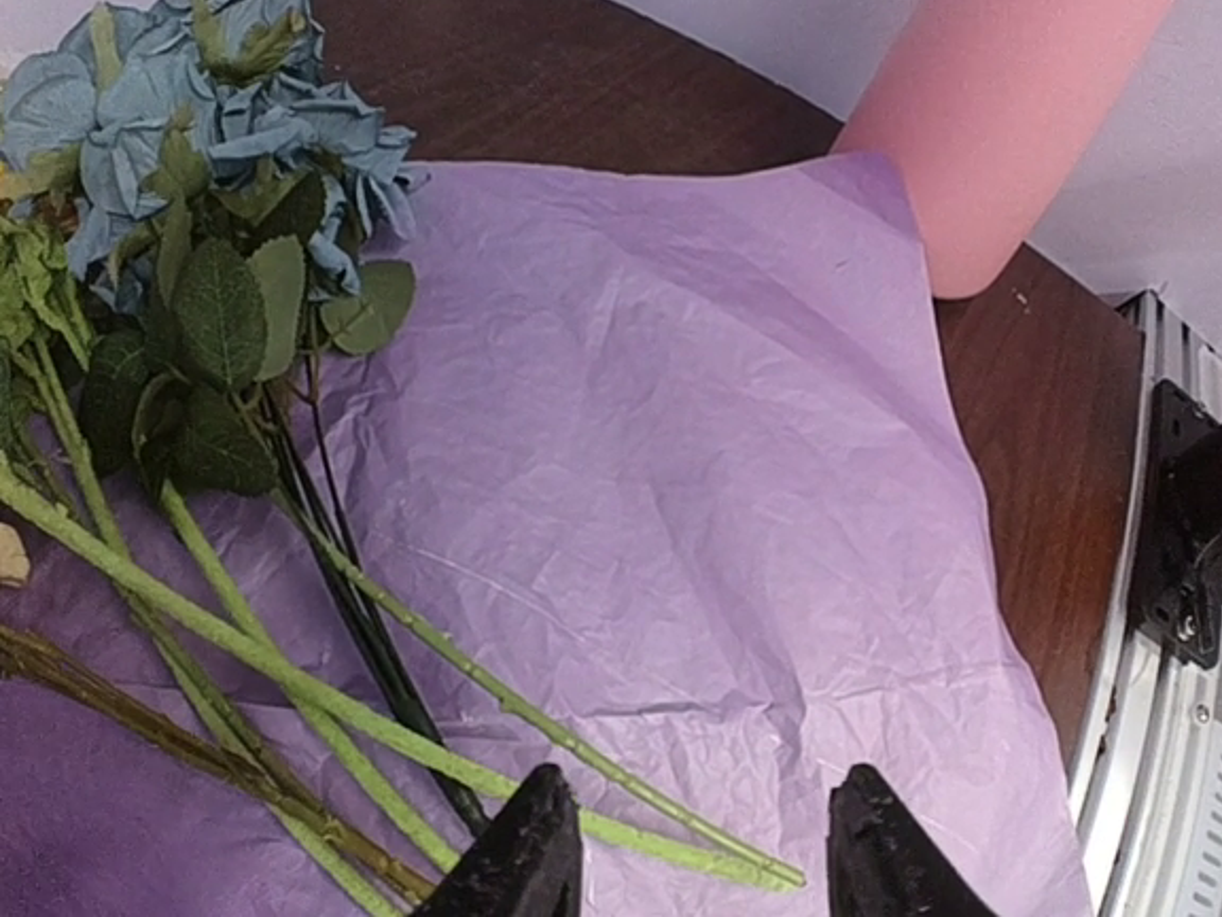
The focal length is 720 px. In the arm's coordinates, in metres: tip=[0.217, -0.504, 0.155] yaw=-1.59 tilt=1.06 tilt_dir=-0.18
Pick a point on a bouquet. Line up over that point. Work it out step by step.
Bouquet: at (204, 194)
Going straight down, the gripper lands at: (589, 832)
Gap right in the image ≈ -0.168 m
Gap up in the image ≈ 0.176 m
Image right, in the arm's axes = (cos(yaw), sin(yaw)) = (cos(-1.59), sin(-1.59)) = (-0.019, -1.000)
Image up, in the arm's axes = (-sin(yaw), cos(yaw)) = (1.000, -0.019)
Move = gap right · image right + gap up · image up = -0.168 · (-0.019, -1.000) + 0.176 · (1.000, -0.019) = (0.179, 0.165) m
New position = tip + move = (0.217, -0.504) + (0.179, 0.165) = (0.396, -0.339) m
Distance to move = √(0.179² + 0.165²) = 0.243 m
Already lined up (within 0.02 m)? 0.243 ≥ 0.02, so no
